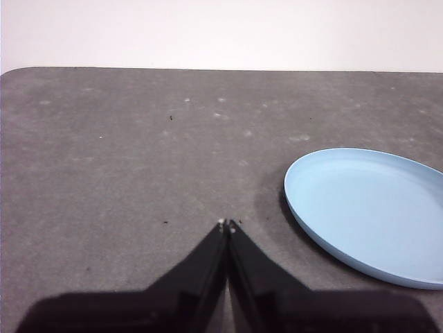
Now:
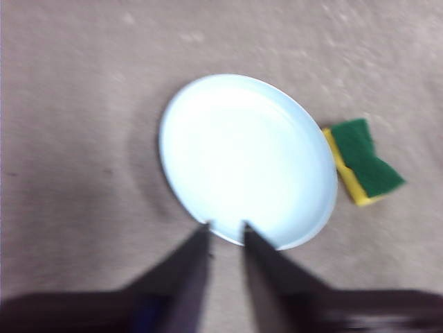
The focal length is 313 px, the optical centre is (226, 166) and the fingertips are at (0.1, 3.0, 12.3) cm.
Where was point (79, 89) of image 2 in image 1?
[214, 171]
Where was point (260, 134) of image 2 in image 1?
[386, 193]
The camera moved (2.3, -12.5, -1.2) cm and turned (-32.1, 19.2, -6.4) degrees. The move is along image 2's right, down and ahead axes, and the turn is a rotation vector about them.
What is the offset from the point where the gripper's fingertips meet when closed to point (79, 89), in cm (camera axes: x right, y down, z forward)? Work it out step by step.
Match in image 1: (214, 171)
Lens distortion: small
With the camera's turn undone = (214, 171) rotated by (32.1, -19.2, 6.4) degrees = (99, -42)
Shift in y = -42 − 89 = -131 px
Pixels from centre = -42 − 166 = -208 px
Depth = (focal length × move down − pixels from centre × move ahead) ÷ shift = (313 × (-12.5) − (-208) × (-1.2)) ÷ (-131) = (-3912.5 − 249.6) ÷ (-131) = -4162.1 ÷ (-131) = 31.8 cm
Right of the camera = (x − centre x) × depth ÷ focal length = (79 − 226) × 31.8 ÷ 313 = -14.9 cm
Down from the camera = (y − centre y) × depth ÷ focal length = (89 − 166) × 31.8 ÷ 313 = -7.8 cm
From the fingertips = (right, down, depth) − fingertips = (-14.9, -7.8, 31.8) − (0.1, 3.0, 12.3) = (-15.0, -10.8, 19.5) cm
Between the fingers? no
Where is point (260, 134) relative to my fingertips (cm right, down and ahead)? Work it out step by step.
Match in image 1: (386, 193)
Lens distortion: small
With the camera's turn undone = (386, 193) rotated by (32.1, -19.2, 6.4) degrees = (282, 24)
Shift in y = 24 − 134 = -110 px
Pixels from centre = 24 − 166 = -142 px
Depth = (focal length × move down − pixels from centre × move ahead) ÷ shift = (313 × (-12.5) − (-142) × (-1.2)) ÷ (-110) = (-3912.5 − 170.4) ÷ (-110) = -4082.9 ÷ (-110) = 37.1 cm
Right of the camera = (x − centre x) × depth ÷ focal length = (260 − 226) × 37.1 ÷ 313 = 4.0 cm
Down from the camera = (y − centre y) × depth ÷ focal length = (134 − 166) × 37.1 ÷ 313 = -3.8 cm
From the fingertips = (right, down, depth) − fingertips = (4.0, -3.8, 37.1) − (0.1, 3.0, 12.3) = (3.9, -6.8, 24.8) cm
Between the fingers? no
